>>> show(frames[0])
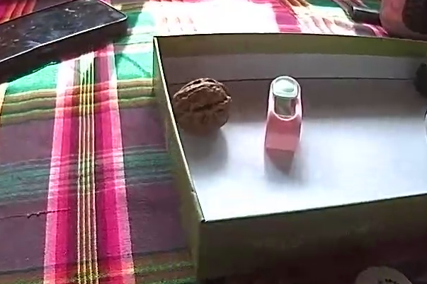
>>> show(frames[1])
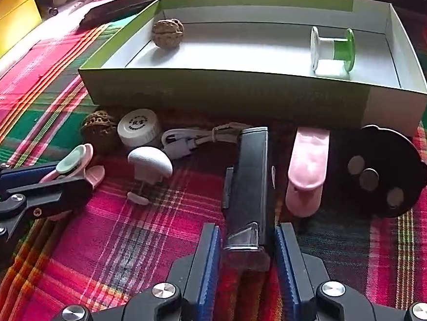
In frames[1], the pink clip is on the right.
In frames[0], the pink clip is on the right.
